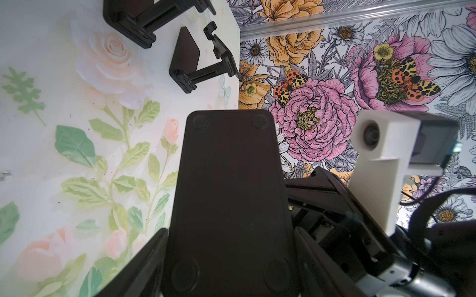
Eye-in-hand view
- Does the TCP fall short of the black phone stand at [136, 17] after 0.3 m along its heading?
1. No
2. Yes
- 1. No
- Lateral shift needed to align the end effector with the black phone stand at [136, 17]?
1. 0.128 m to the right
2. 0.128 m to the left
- 2. 0.128 m to the left
